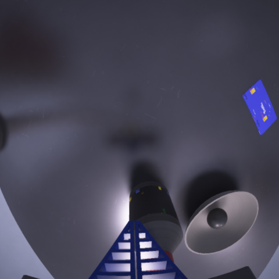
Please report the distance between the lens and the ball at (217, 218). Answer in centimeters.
Roughly 25.3 centimeters
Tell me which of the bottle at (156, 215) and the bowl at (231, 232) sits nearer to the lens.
The bottle
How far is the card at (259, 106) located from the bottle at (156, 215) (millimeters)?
Roughly 249 millimeters
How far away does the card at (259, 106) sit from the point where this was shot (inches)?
Roughly 9.6 inches
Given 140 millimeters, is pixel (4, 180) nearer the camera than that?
No
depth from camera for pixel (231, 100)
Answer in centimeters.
Roughly 24.0 centimeters
